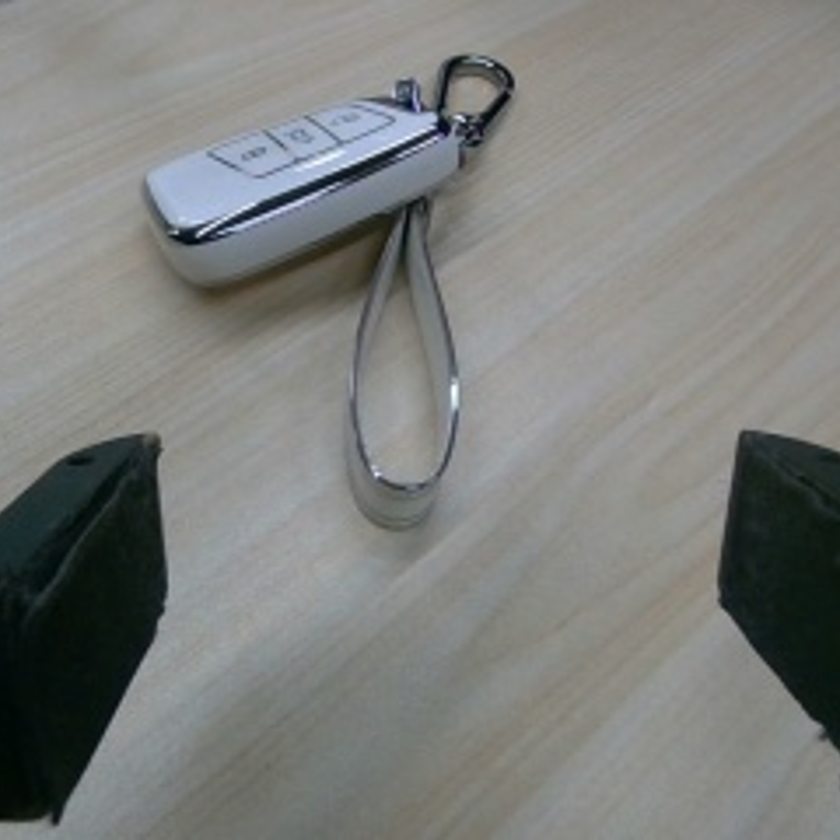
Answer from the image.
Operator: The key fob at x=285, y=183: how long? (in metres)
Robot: close to 0.066 meters
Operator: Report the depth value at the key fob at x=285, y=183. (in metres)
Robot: The key fob at x=285, y=183 sits about 0.157 meters away.
